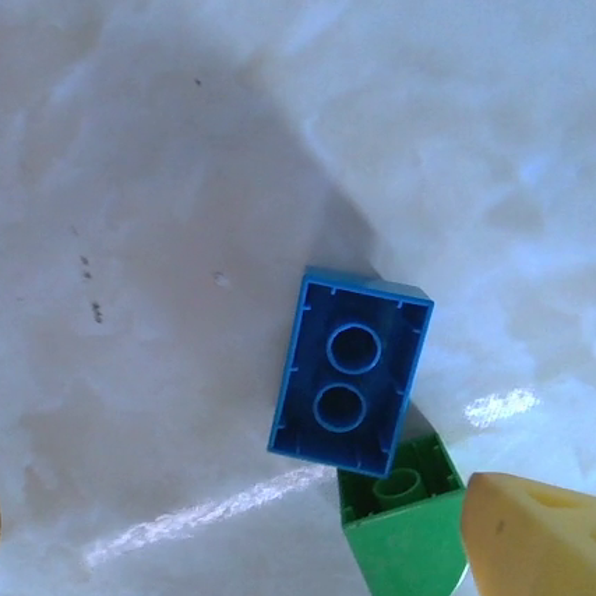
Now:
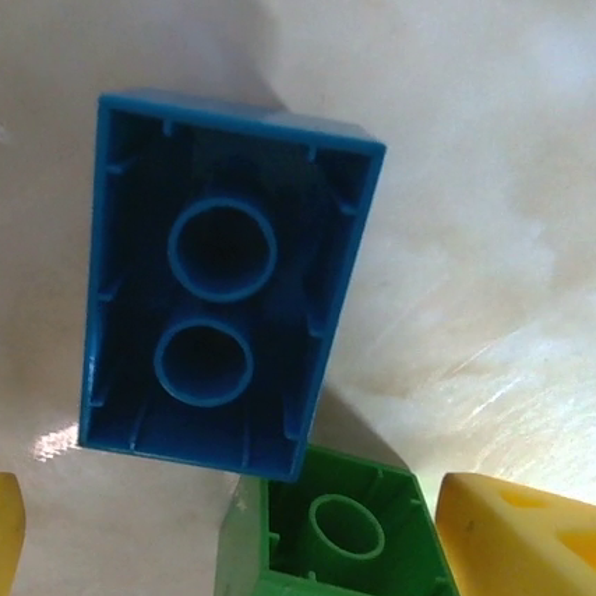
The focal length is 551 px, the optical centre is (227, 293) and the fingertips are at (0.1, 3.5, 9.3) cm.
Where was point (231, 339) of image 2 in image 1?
[354, 394]
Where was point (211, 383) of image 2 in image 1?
[342, 419]
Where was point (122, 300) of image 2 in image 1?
[300, 371]
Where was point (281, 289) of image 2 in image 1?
[375, 373]
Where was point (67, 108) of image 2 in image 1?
[263, 271]
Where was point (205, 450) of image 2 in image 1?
[337, 458]
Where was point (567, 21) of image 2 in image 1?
[529, 237]
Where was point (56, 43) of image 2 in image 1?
[261, 240]
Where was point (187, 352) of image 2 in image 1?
[331, 401]
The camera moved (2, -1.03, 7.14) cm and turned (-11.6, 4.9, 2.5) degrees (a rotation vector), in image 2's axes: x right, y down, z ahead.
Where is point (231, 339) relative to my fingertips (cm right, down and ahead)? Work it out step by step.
In image 1: (354, 394)
Lens distortion: small
Corrected for the turn = (354, 394) rotated by (11.6, -4.9, -2.5) degrees = (305, 276)
Disparity in x = 305 − 231 = 74 px
Pixels from centre = 305 − 227 = 78 px
Depth = (focal length × move right − pixels from centre × move ahead) ÷ disparity = (551 × 2 − 78 × 7.14) ÷ 74 = (1102 − 556.92) ÷ 74 = 545.08 ÷ 74 = 7.4 cm
Right of the camera = (x − centre x) × depth ÷ focal length = (231 − 227) × 7.4 ÷ 551 = 0.1 cm
Down from the camera = (y − centre y) × depth ÷ focal length = (339 − 293) × 7.4 ÷ 551 = 0.6 cm
Offset = (right, down, depth) − fingertips = (0.1, 0.6, 7.4) − (0.1, 3.5, 9.3) = (0.0, -2.9, -1.9) cm
Between the fingers? no
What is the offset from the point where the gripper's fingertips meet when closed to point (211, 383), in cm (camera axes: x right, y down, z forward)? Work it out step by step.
In image 1: (342, 419)
Lens distortion: small
Corrected for the turn = (342, 419) rotated by (11.6, -4.9, -2.5) degrees = (294, 300)
Disparity in x = 294 − 211 = 83 px
Pixels from centre = 294 − 227 = 67 px
Depth = (focal length × move right − pixels from centre × move ahead) ÷ disparity = (551 × 2 − 67 × 7.14) ÷ 83 = (1102 − 478.38) ÷ 83 = 623.62 ÷ 83 = 7.5 cm
Right of the camera = (x − centre x) × depth ÷ focal length = (211 − 227) × 7.5 ÷ 551 = -0.2 cm
Down from the camera = (y − centre y) × depth ÷ focal length = (383 − 293) × 7.5 ÷ 551 = 1.2 cm
Offset = (right, down, depth) − fingertips = (-0.2, 1.2, 7.5) − (0.1, 3.5, 9.3) = (-0.3, -2.3, -1.8) cm
Between the fingers? no
